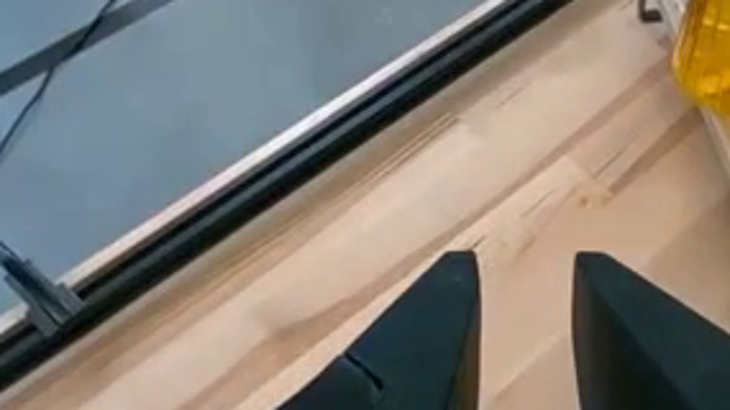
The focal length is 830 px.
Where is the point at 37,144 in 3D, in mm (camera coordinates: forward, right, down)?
(1767, -662, -126)

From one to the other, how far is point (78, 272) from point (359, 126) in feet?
0.623

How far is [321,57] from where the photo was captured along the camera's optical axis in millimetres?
1784

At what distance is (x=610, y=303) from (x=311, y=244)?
1.390ft

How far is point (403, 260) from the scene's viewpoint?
49.0 centimetres

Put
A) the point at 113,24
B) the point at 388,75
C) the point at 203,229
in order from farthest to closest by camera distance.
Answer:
1. the point at 113,24
2. the point at 388,75
3. the point at 203,229

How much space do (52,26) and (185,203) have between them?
1616mm

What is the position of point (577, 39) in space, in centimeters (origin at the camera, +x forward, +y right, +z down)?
(56.9, 15.1, -11.7)

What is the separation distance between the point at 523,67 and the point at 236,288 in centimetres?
23.9

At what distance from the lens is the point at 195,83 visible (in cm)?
179.5

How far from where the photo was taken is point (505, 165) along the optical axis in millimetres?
517

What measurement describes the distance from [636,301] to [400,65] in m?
0.486

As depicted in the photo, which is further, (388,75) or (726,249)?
(388,75)

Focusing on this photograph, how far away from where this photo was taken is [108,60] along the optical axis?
1878mm

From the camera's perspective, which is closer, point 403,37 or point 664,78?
point 664,78

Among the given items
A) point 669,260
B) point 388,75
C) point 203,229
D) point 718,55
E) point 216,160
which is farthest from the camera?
point 216,160

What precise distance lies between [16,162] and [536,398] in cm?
154.3

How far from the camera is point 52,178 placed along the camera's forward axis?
1.704 metres

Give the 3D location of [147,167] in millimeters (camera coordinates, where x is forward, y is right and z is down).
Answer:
(1682, -421, -76)

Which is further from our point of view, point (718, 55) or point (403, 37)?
point (403, 37)

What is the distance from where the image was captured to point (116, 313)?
0.499m

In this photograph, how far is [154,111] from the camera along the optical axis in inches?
69.63

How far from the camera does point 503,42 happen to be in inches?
22.55
